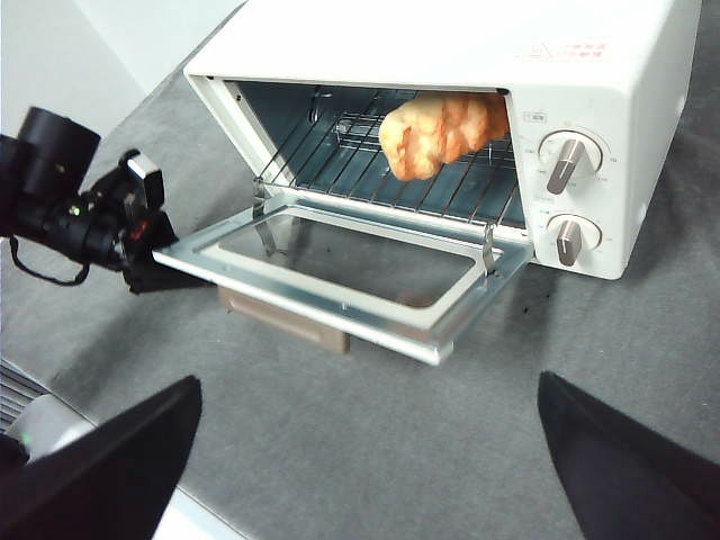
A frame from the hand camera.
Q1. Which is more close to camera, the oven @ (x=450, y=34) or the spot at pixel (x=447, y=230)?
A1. oven @ (x=450, y=34)

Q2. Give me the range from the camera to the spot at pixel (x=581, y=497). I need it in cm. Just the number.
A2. 10.2

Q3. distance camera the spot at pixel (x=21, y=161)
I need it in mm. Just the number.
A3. 427

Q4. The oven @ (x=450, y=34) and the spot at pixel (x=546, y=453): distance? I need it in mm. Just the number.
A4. 292

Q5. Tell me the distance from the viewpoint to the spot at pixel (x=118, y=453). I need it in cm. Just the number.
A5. 8.9

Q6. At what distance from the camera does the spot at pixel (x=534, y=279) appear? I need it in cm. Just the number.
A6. 43.8

